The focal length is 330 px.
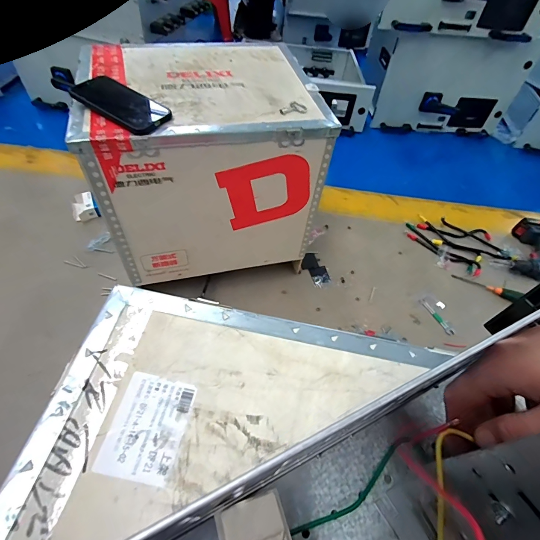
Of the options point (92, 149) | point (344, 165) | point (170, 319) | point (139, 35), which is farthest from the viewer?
point (344, 165)

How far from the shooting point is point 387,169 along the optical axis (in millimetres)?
1514

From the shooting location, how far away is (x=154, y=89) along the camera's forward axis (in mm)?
609

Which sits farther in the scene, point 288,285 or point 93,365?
point 288,285

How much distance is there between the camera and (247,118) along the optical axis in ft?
1.874

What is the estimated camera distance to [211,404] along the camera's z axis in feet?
0.950

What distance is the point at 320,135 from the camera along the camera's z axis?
59.7 centimetres

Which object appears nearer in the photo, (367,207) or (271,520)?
(271,520)

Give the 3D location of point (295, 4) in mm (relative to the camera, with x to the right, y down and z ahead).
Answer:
(139, -1428, 1774)

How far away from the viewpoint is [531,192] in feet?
4.660

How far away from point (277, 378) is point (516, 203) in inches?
63.52

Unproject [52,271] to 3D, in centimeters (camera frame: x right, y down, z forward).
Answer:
(-58.5, 0.3, 88.6)

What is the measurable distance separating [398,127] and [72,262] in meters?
1.405

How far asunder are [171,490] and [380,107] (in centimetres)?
158.7

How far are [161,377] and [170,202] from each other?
1.366 feet

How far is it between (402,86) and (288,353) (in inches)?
56.33

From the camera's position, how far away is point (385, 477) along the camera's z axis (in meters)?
0.259

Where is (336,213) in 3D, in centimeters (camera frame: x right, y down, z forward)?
(22.8, -19.5, 113.7)

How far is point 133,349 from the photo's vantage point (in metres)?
0.312

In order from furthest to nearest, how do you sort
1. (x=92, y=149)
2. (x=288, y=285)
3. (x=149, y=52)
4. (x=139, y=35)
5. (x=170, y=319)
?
(x=139, y=35) → (x=288, y=285) → (x=149, y=52) → (x=92, y=149) → (x=170, y=319)

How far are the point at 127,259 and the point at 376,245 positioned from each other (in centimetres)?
73.5

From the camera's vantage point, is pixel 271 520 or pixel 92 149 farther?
pixel 92 149

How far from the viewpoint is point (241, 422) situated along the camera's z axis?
0.283 meters
